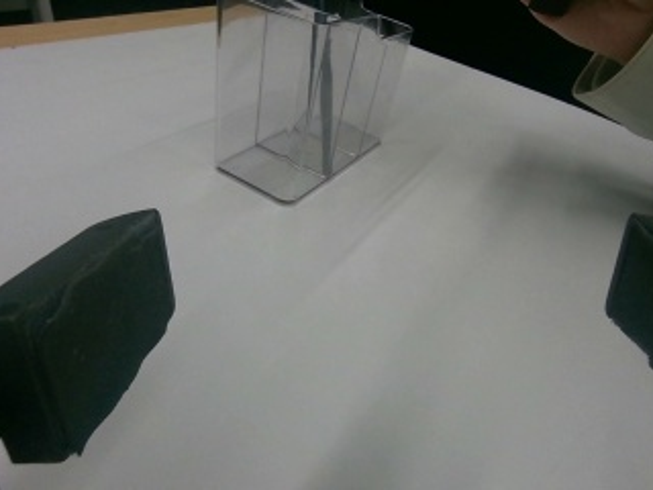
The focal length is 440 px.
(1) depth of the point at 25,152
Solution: 26.2 centimeters.
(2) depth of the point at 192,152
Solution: 29.3 centimeters.
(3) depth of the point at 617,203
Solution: 34.9 centimeters.
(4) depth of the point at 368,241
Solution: 25.2 centimeters.
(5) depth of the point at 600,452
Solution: 17.1 centimeters.
